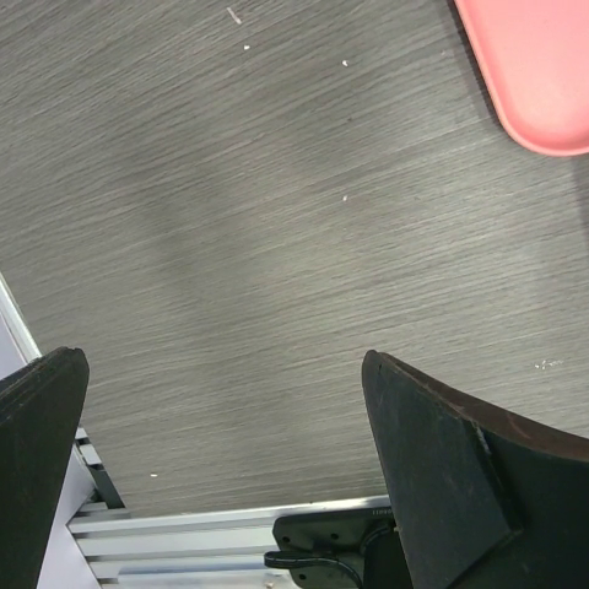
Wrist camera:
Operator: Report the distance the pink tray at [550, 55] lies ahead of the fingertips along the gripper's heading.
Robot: 6.0 inches
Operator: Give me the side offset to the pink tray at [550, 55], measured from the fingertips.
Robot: 6.2 inches to the right
